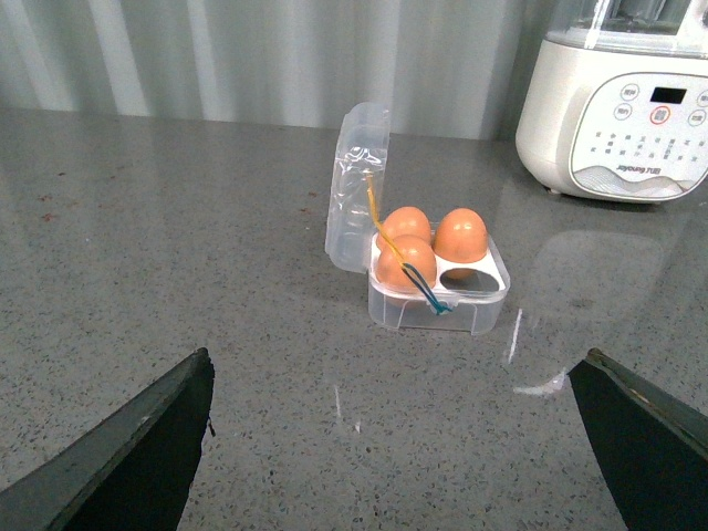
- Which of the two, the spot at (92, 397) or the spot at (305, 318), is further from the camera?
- the spot at (305, 318)
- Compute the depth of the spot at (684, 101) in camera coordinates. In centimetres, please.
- 44.9 cm or so.
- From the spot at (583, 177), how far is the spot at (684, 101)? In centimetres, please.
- Roughly 11.5 cm.
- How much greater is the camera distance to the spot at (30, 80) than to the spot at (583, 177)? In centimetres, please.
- The spot at (30, 80) sits 25.3 cm further back.
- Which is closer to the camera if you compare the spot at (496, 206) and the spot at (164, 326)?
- The spot at (164, 326) is the nearer one.
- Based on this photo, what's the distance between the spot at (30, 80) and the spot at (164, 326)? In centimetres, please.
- They're about 71.8 cm apart.
